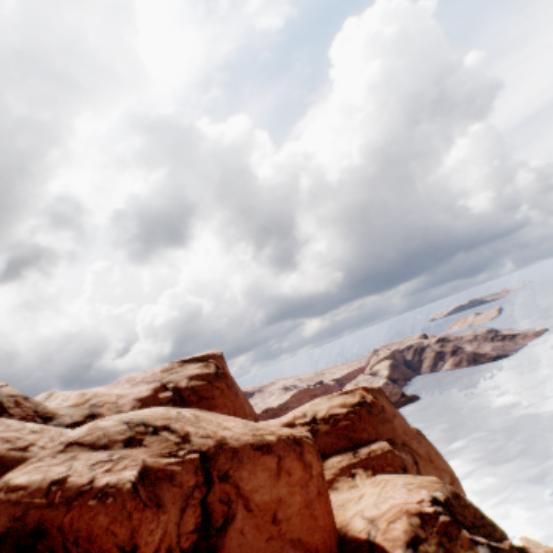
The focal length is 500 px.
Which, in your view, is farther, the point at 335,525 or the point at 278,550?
the point at 335,525

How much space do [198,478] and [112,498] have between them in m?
4.52

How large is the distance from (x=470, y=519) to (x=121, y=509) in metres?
20.5

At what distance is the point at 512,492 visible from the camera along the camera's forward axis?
57294 millimetres

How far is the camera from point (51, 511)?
18786 millimetres

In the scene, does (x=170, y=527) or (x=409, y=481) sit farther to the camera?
(x=409, y=481)

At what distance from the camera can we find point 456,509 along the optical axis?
28.1 meters

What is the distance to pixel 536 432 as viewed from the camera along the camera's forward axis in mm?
73268

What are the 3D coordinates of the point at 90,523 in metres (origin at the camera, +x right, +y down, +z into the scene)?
(-7.45, 9.99, 18.52)

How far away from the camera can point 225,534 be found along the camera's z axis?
22.7 m

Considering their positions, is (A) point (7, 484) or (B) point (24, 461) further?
(B) point (24, 461)

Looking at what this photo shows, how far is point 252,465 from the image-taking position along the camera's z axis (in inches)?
990

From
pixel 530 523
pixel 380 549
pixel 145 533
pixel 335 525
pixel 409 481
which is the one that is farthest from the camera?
pixel 530 523

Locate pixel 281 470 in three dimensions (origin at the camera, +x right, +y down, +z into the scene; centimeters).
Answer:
(28, 1078, 2613)

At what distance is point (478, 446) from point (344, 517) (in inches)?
2142

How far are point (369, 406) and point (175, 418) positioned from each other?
25943 millimetres

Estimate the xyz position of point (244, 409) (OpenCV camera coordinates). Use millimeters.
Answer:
(-2389, 9990, 35539)

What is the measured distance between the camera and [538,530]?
4778cm

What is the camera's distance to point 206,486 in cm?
2258

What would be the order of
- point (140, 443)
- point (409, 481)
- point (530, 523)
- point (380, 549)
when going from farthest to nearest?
point (530, 523) > point (409, 481) > point (380, 549) > point (140, 443)

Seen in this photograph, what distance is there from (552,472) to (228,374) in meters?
46.1

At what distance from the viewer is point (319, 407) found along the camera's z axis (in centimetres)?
4846

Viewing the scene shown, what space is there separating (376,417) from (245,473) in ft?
82.5
